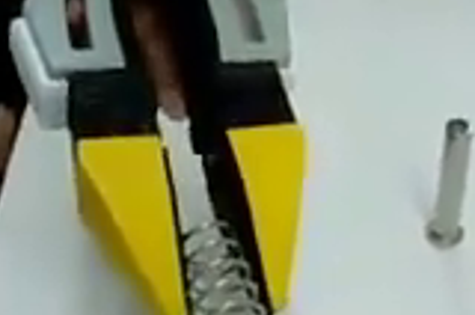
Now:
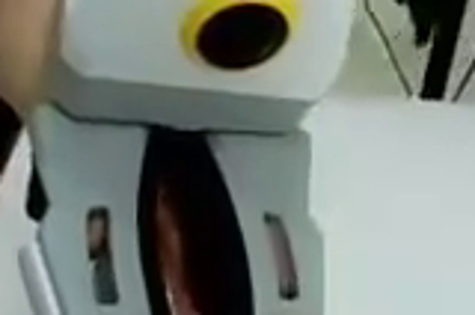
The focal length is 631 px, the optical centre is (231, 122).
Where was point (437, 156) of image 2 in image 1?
[438, 12]
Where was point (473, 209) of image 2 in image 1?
out of view
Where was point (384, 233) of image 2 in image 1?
[399, 74]
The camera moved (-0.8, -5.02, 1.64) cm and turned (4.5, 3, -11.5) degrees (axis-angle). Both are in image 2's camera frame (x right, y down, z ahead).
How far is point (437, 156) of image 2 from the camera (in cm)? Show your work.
Same point in image 1: (438, 12)
Lens distortion: too large to triangulate
Depth ≈ 49.4 cm
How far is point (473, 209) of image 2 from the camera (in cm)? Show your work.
Same point in image 1: out of view, so can't triangulate
Depth ≈ 42.5 cm
